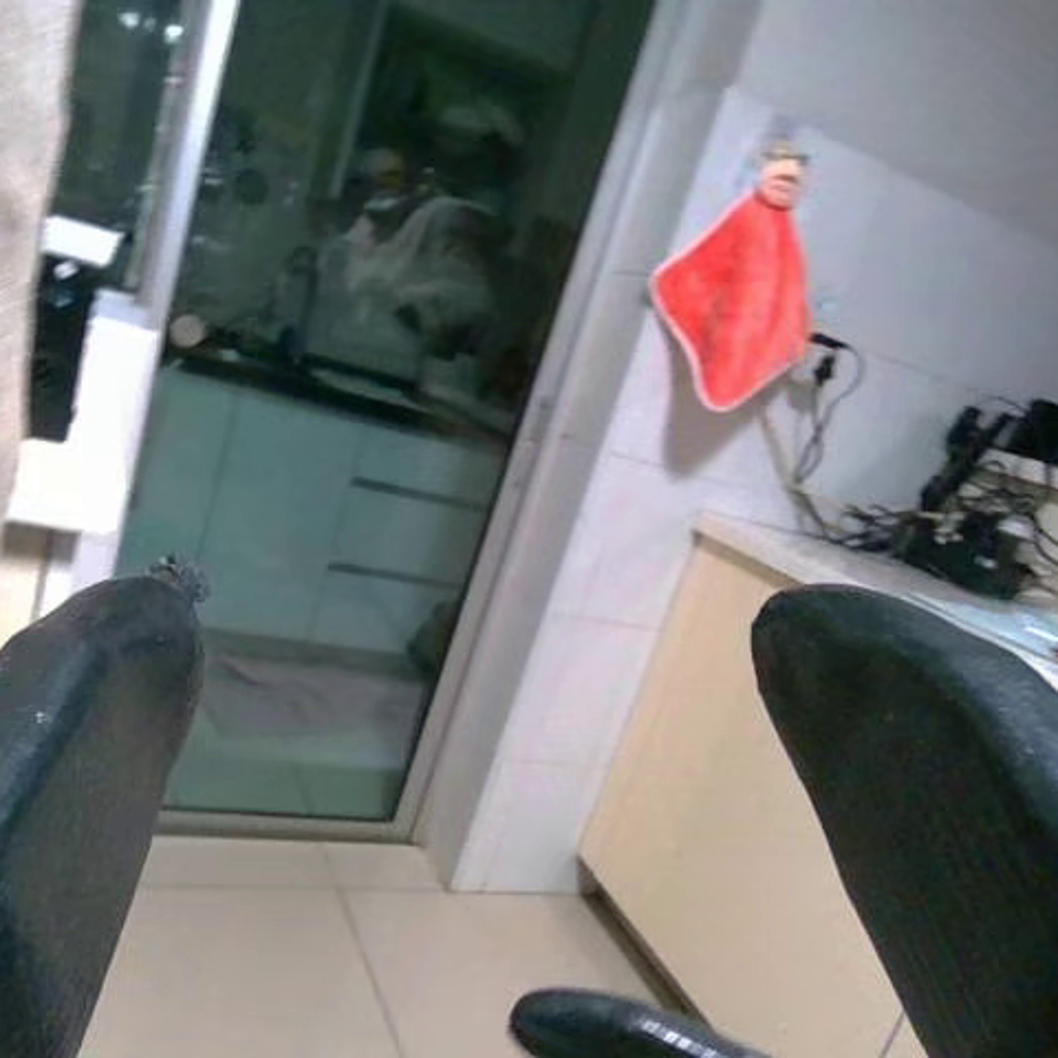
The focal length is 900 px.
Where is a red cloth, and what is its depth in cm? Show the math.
Position in the image: (730, 296)
Endpoints: (697, 242), (792, 364)
Apparent size = √((792 - 697)² + (364 - 242)²) = 155 px
Actual size ≈ 20.1 cm
Distance from the camera = focal length × actual size / apparent size = 900 × 20.1 / 155 = 116.7 cm
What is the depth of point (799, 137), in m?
1.110
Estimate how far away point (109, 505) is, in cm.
62.4
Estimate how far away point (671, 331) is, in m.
1.157
